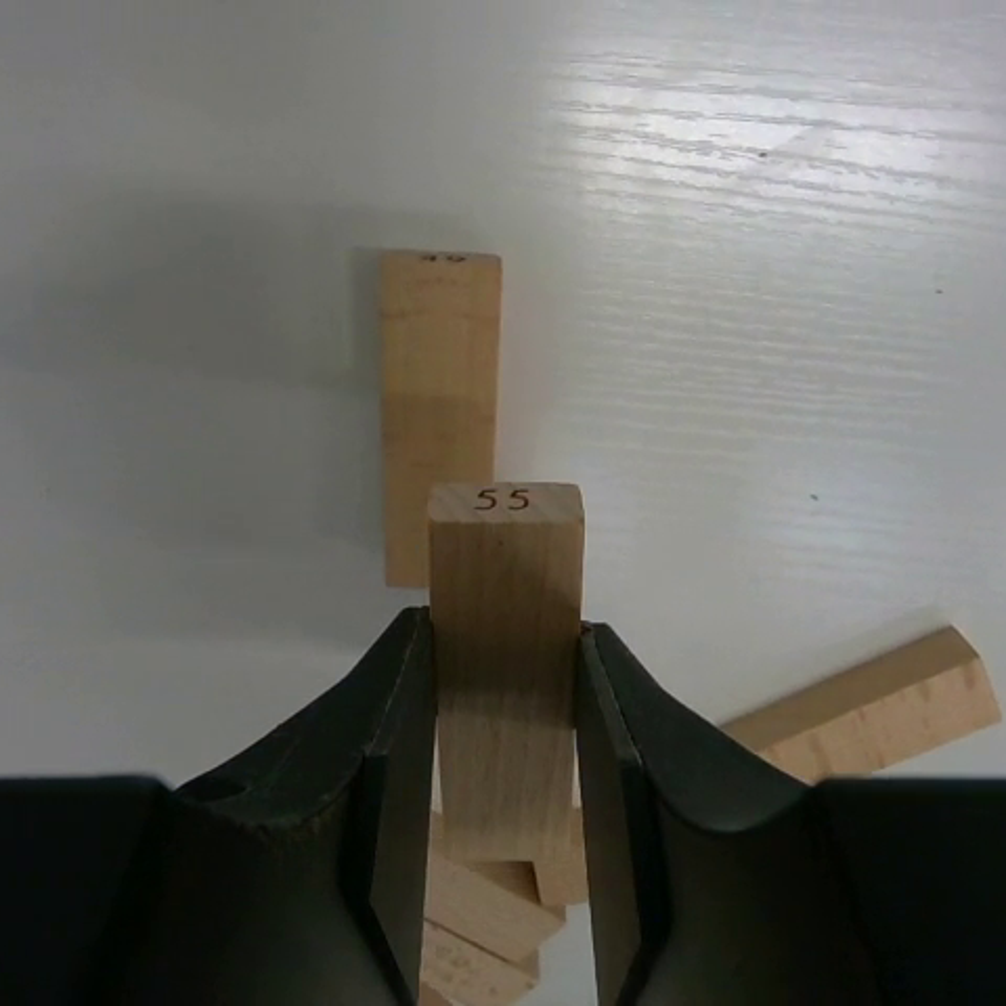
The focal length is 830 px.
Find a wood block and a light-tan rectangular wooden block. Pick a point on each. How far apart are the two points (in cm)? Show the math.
Wood block: at (441, 298), depth: about 16.6 cm
Light-tan rectangular wooden block: at (457, 969), depth: about 25.9 cm
Gap across the image: about 18.7 cm
Depth gap = 25.9 - 16.6 = 9.3 cm
Distance = sqrt(gap across the image^2 + depth gap^2) = sqrt(18.7^2 + 9.3^2) = 20.9 cm
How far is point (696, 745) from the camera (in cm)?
8.5
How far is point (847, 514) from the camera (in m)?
0.20
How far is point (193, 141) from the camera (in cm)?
16.2
